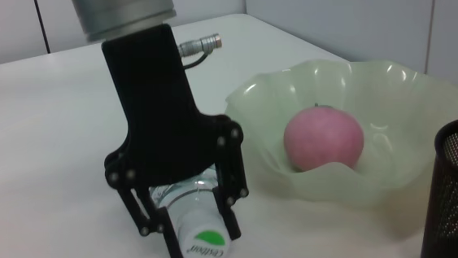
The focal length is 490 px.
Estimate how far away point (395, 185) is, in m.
0.34
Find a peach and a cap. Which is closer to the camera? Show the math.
Peach: pixel (324, 138), depth ≈ 41.0 cm
Cap: pixel (202, 244), depth ≈ 32.5 cm
Comparison: 32.5 < 41.0
Closer to the camera: cap
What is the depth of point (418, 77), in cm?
48.4
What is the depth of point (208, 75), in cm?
67.4
